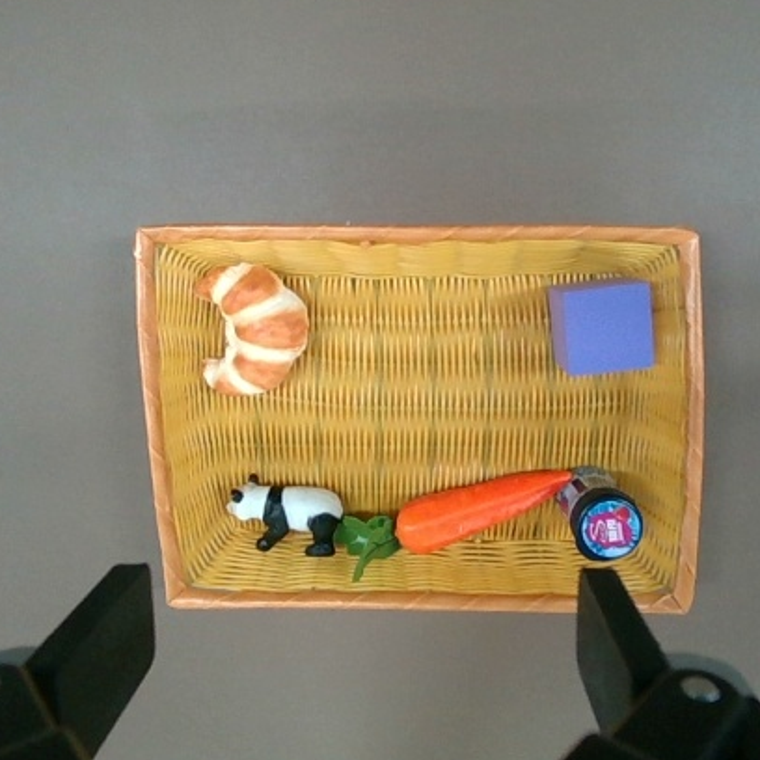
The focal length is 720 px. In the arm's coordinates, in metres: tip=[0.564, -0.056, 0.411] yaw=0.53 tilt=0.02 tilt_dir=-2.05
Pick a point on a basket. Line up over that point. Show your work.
Basket: pixel (427, 384)
Where the gripper would land: (407, 365)
Gap right in the picture ≈ 0.015 m
Gap up in the picture ≈ -0.016 m
Picture right, in the arm's axes = (cos(yaw), sin(yaw)) = (cos(0.53), sin(0.53)) = (0.863, 0.506)
Picture up, in the arm's axes = (-sin(yaw), cos(yaw)) = (-0.506, 0.863)
Move = gap right × picture right + gap up × picture up = 0.015 × (0.863, 0.506) + (-0.016) × (-0.506, 0.863) = (0.021, -0.006) m
Target = tip + move = (0.564, -0.056) + (0.021, -0.006) = (0.585, -0.062) m
Distance to move = √(0.021² + (-0.006)²) = 0.022 m
Lined up to begin with (within 0.02 m)? 0.022 ≥ 0.02, so no
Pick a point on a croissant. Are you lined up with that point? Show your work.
Croissant: pixel (265, 315)
Where the gripper would land: (407, 365)
Gap right in the picture ≈ -0.100 m
Gap up in the picture ≈ 0.045 m
Picture right, in the arm's axes = (cos(yaw), sin(yaw)) = (cos(0.53), sin(0.53)) = (0.863, 0.506)
Picture up, in the arm's axes = (-sin(yaw), cos(yaw)) = (-0.506, 0.863)
Move = gap right × picture right + gap up × picture up = -0.100 × (0.863, 0.506) + 0.045 × (-0.506, 0.863) = (-0.109, -0.012) m
Target = tip + move = (0.564, -0.056) + (-0.109, -0.012) = (0.455, -0.068) m
Distance to move = √((-0.109)² + (-0.012)²) = 0.110 m
Lined up (within 0.02 m)? 0.110 ≥ 0.02, so no
